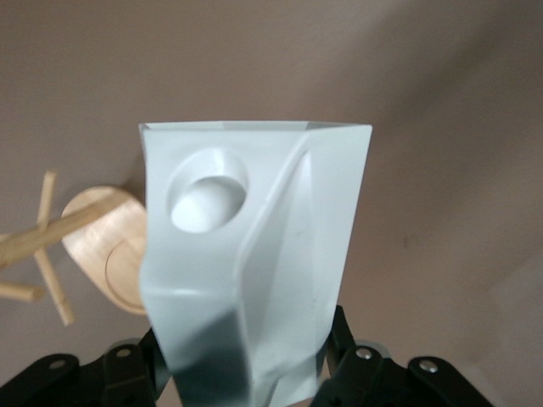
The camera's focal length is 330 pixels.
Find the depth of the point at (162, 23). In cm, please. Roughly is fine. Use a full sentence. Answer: The estimated depth of the point at (162, 23) from the camera is 45 centimeters.
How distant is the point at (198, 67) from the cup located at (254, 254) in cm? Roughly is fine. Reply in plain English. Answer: Straight-line distance, the cup located at (254, 254) to the point at (198, 67): 45 centimeters.
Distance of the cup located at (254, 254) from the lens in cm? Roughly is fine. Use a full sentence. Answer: From the lens, the cup located at (254, 254) is about 8 centimeters away.
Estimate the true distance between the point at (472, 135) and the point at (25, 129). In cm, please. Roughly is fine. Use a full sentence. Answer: The estimated distance from the point at (25, 129) to the point at (472, 135) is 67 centimeters.
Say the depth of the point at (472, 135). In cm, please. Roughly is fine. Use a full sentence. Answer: In camera coordinates, the point at (472, 135) has a depth of 53 centimeters.
